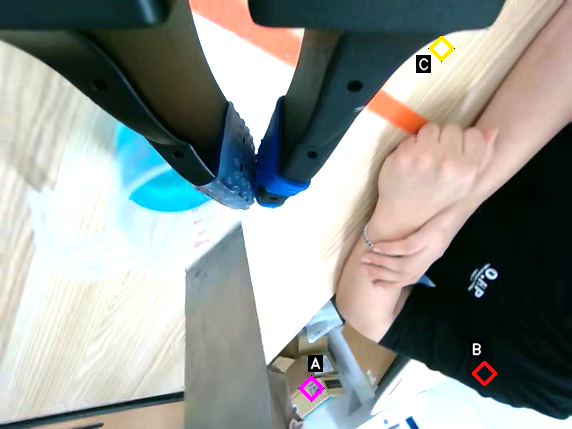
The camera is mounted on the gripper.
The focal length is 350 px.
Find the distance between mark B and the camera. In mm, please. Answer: 465 millimeters.
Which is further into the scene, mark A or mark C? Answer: Mark A.
